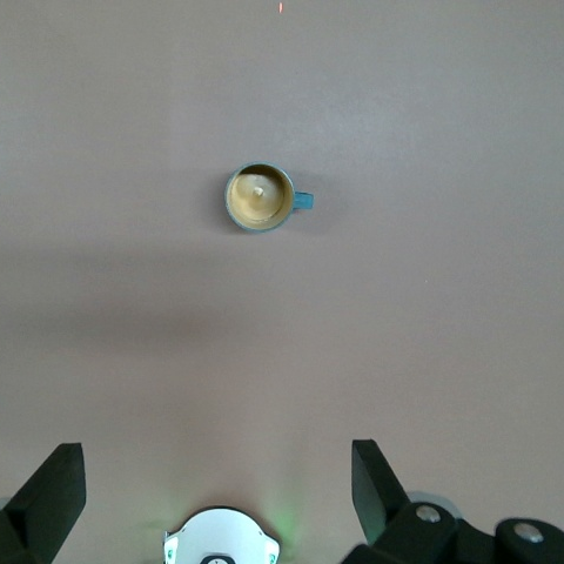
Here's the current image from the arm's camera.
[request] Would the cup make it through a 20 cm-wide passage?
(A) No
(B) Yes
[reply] (B) Yes
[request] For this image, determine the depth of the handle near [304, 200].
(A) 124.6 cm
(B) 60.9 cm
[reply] (B) 60.9 cm
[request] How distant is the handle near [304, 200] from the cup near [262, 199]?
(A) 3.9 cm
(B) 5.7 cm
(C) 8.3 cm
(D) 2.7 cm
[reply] (B) 5.7 cm
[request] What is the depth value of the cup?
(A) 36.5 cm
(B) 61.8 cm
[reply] (B) 61.8 cm
